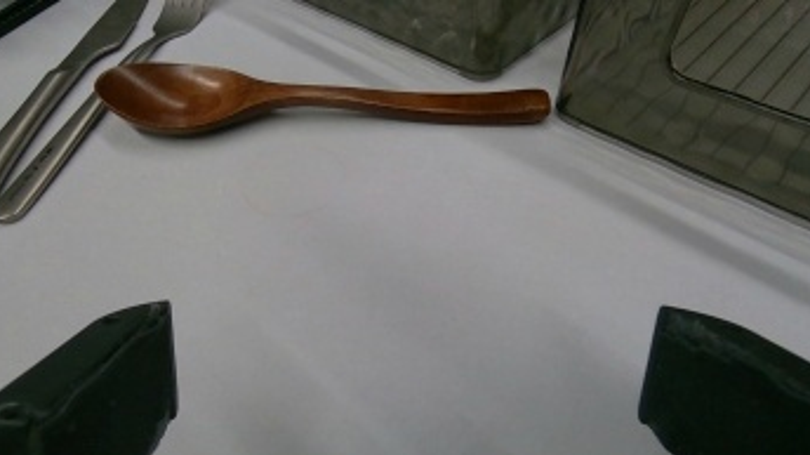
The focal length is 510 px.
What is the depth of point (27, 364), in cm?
15.3
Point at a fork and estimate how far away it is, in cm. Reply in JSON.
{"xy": [24, 196], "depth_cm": 19.5}
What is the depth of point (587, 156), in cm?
18.6
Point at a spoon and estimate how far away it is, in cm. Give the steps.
Location: (173, 100)
Endpoints: (104, 99), (549, 99)
Size in pixels = 549 - 104 = 445 px
Physical size ≈ 17.6 cm
Distance = focal length · physical size / size in pixels = 510 · 17.6 / 445 = 20.2 cm
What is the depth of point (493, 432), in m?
0.13
